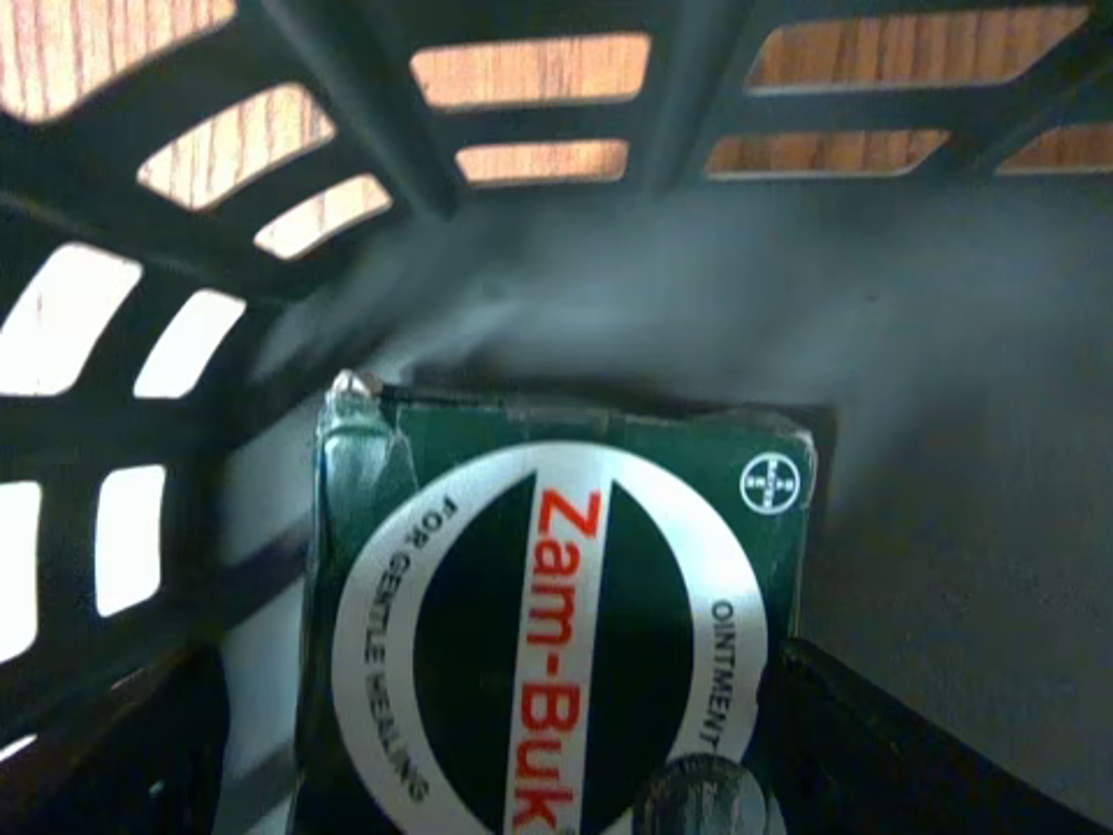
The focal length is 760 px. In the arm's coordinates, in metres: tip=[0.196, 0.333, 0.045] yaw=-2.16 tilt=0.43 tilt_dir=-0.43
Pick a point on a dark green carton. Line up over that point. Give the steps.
Dark green carton: at (557, 567)
Spot straight below the gripper: (481, 685)
Gap right in the picture ≈ 0.010 m
Gap up in the picture ≈ 0.015 m
Picture right, in the arm's axes = (cos(yaw), sin(yaw)) = (cos(-2.16), sin(-2.16)) = (-0.556, -0.831)
Picture up, in the arm's axes = (-sin(yaw), cos(yaw)) = (0.831, -0.556)
Move = gap right · picture right + gap up · picture up = 0.010 · (-0.556, -0.831) + 0.015 · (0.831, -0.556) = (0.007, -0.017) m
Target = tip + move = (0.196, 0.333) + (0.007, -0.017) = (0.203, 0.316) m
Distance to move = √(0.007² + (-0.017)²) = 0.018 m
Lined up already (within 0.02 m)? 0.018 < 0.02, so yes
